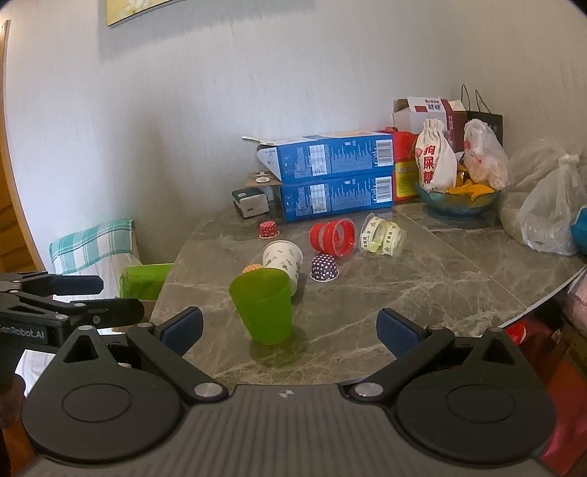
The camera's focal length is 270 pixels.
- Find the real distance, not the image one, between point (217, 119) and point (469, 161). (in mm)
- approx 781 mm
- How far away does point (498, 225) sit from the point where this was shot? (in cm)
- I'd estimate 52.3 cm.
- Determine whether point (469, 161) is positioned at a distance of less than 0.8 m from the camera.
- Yep.
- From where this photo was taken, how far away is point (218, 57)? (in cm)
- I'd say 74.8 cm.
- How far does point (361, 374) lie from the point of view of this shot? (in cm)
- Its depth is about 27.6 cm.
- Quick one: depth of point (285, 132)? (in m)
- 0.887 m from the camera.
